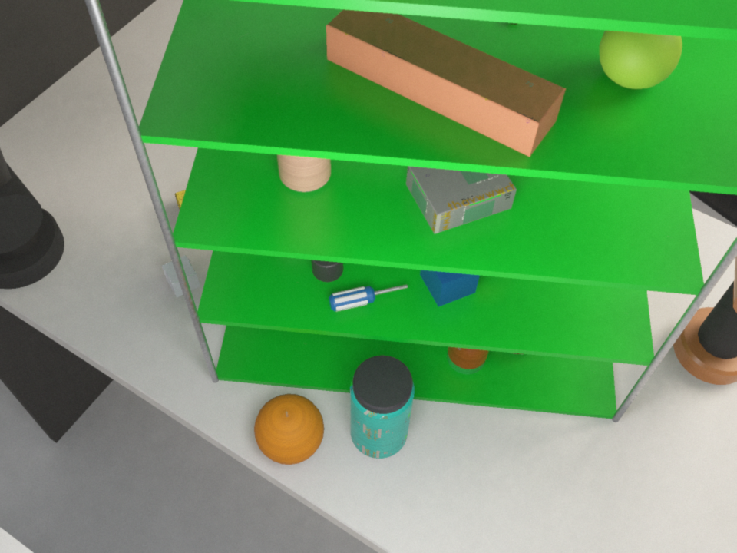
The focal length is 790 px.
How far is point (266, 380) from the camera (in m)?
1.015
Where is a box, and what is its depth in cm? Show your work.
Location: (458, 195)
Edges: (414, 199), (511, 207)
Size in pixels = √((511 - 414)² + (207 - 199)²) = 97 px
Physical size ≈ 9.7 cm
Distance from the camera = focal length × physical size / size in pixels = 790 × 9.7 / 97 = 79.0 cm
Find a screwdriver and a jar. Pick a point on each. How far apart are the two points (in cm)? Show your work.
Screwdriver: at (356, 297), depth ≈ 88.9 cm
Jar: at (381, 406), depth ≈ 84.9 cm
Difference across the image ≈ 11.9 cm
Depth difference = 88.9 - 84.9 = 4.0 cm
Total distance = √(difference across the image² + depth difference²) = √(11.9² + 4.0²) = 12.6 cm
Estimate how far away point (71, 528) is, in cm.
173.9
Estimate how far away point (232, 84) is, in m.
0.679
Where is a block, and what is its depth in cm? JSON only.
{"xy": [173, 279], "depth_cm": 106.4}
